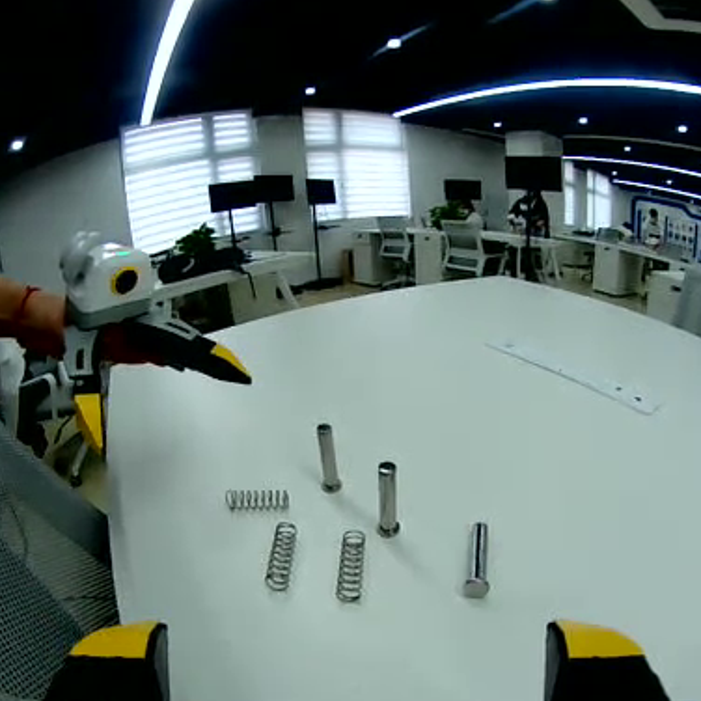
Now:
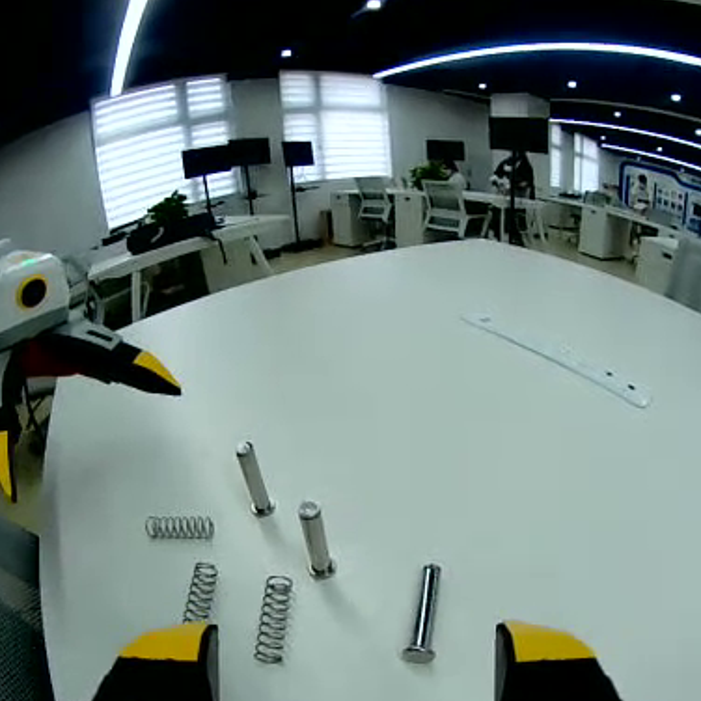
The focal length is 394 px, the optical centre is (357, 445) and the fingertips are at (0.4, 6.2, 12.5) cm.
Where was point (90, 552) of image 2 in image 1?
[165, 523]
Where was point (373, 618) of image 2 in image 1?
[434, 566]
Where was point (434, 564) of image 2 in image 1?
[481, 522]
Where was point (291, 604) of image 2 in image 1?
[365, 555]
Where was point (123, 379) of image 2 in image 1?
[199, 367]
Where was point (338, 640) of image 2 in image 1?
[406, 583]
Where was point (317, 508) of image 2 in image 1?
[394, 469]
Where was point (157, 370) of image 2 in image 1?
[232, 360]
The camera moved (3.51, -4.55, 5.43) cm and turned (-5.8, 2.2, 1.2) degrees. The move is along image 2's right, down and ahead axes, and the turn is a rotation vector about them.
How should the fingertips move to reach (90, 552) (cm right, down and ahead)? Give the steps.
Same point in image 1: (165, 523)
Lens distortion: too large to triangulate
Depth ~ 25.2 cm
Right of the camera ~ -21.2 cm
Down from the camera ~ 8.5 cm
From the fingertips = (right, down, depth) - fingertips = (-21.2, 8.5, 25.2) - (0.4, 6.2, 12.5) = (-21.6, 2.3, 12.7) cm
If I closed now, would that point be between the fingertips? no
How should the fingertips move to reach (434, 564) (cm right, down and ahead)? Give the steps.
Same point in image 1: (481, 522)
Lens distortion: small
Without the rotation = (481, 522) rotated by (5.8, -2.2, -1.2) degrees = (464, 478)
Shift in y = 478 - 564 = -86 px
Pixels from centre = 478 - 445 = 33 px
Depth = (focal length * move down - pixels from centre * move ahead) / shift = (394 * (-4.55) - 33 * 5.43) / (-86) = (-1792.7 - 179.19) / (-86) = -1971.89 / (-86) = 22.9 cm
Right of the camera ~ 4.7 cm
Down from the camera ~ 7.2 cm
From the fingertips = (right, down, depth) - fingertips = (4.7, 7.2, 22.9) - (0.4, 6.2, 12.5) = (4.3, 1.0, 10.4) cm
If I closed now, would that point be between the fingertips? no
